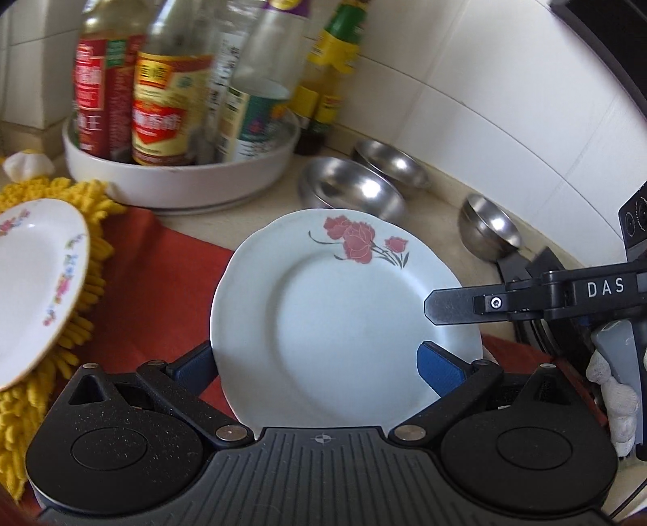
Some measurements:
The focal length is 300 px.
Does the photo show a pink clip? no
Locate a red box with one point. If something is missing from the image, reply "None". None
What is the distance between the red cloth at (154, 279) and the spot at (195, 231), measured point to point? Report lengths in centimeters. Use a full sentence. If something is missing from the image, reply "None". The distance separating the red cloth at (154, 279) and the spot at (195, 231) is roughly 6.8 centimeters.
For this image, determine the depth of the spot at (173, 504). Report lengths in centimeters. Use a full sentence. The spot at (173, 504) appears at a camera distance of 3.7 centimeters.
